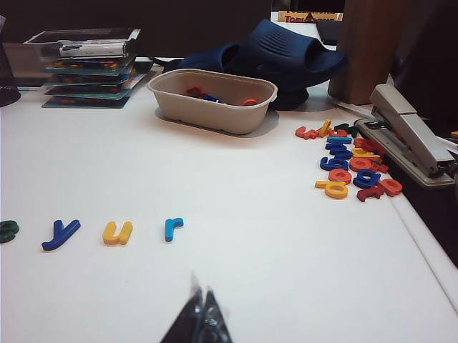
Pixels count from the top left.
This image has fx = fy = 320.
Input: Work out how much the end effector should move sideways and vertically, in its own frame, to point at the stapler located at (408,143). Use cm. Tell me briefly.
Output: You'd move 20.7 cm to the right and 9.0 cm down.
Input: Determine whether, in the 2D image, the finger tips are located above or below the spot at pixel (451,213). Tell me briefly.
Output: The finger tips appear below the spot at pixel (451,213) in the 2D image.
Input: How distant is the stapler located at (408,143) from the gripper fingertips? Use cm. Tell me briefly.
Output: 36.2 cm in a straight line.
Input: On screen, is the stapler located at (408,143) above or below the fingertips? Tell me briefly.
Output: The stapler located at (408,143) appears above the fingertips in the camera image.
